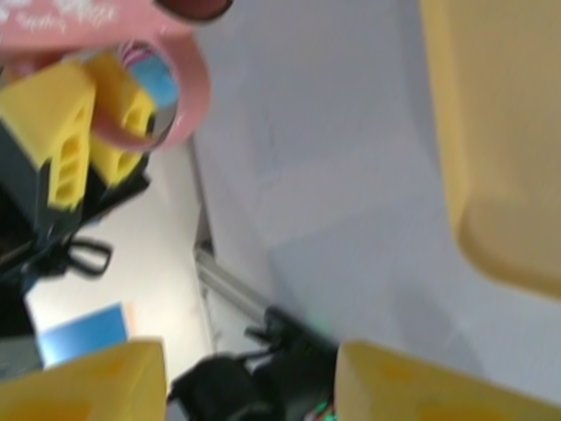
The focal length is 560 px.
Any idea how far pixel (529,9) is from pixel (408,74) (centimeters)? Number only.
9.5

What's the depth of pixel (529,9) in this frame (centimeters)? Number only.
27.6

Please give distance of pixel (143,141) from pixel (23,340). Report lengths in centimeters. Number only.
18.8

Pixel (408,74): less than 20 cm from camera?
no

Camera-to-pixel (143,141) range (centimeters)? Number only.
21.7

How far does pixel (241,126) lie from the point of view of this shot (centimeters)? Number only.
58.7

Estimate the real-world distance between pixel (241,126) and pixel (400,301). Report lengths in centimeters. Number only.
25.3

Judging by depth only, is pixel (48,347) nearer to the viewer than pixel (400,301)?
no

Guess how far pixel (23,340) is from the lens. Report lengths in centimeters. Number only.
33.3

